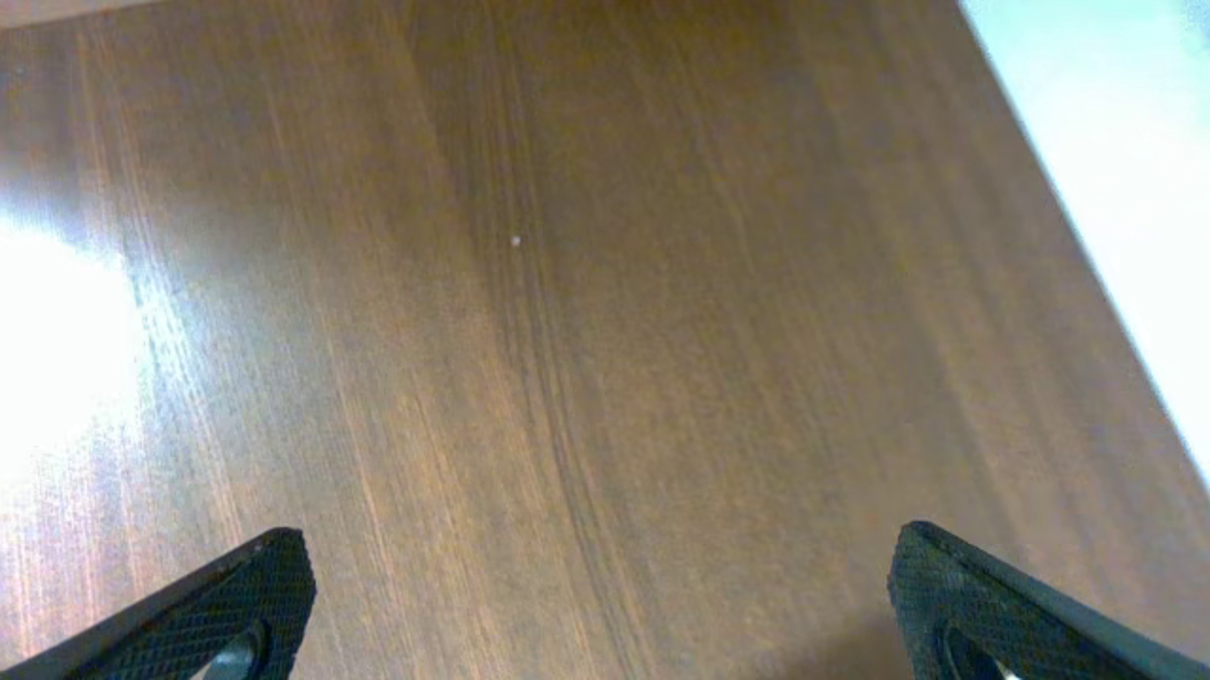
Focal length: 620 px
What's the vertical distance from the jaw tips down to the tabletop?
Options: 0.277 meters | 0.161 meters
0.277 meters
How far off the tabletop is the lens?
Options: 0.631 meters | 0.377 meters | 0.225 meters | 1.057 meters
0.377 meters
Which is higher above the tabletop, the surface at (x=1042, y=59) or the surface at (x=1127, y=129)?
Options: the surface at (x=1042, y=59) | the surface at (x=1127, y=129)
the surface at (x=1127, y=129)
